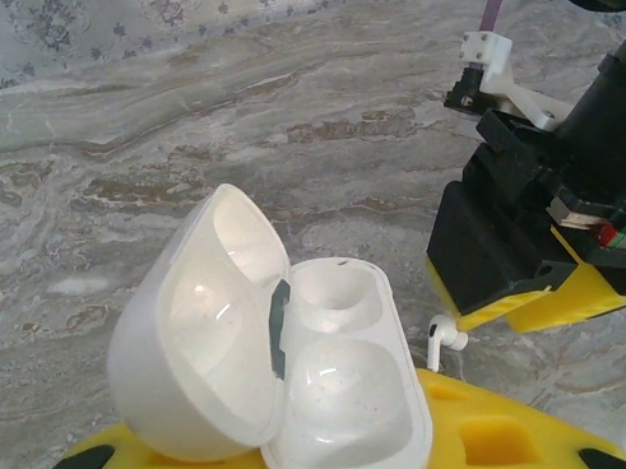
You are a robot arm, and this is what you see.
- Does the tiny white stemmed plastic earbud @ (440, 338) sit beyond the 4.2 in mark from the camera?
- yes
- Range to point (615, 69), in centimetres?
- roughly 16.5 cm
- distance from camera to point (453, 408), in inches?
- roughly 3.0 in
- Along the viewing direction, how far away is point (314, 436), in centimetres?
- roughly 6.6 cm
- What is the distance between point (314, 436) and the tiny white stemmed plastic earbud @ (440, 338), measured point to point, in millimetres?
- roughly 204 mm
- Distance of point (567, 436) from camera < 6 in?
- yes
